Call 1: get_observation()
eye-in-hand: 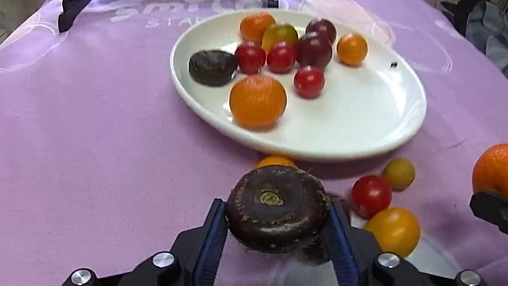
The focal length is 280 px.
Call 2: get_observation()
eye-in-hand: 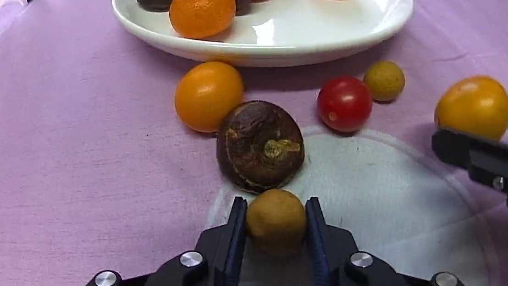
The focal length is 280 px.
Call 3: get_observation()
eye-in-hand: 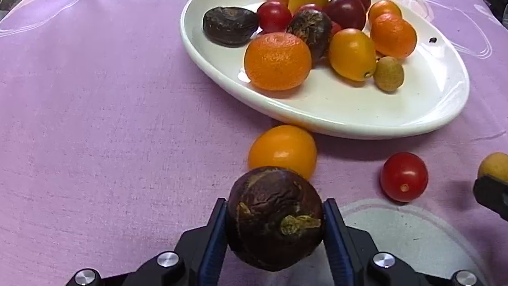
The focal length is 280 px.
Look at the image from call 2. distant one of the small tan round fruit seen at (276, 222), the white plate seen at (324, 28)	The white plate.
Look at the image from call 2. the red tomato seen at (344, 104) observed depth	5.5 inches.
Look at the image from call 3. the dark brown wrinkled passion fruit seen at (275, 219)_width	1.5 inches.
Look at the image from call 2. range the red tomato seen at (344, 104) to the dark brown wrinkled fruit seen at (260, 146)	2.0 inches.
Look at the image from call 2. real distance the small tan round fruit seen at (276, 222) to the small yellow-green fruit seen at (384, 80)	4.3 inches.
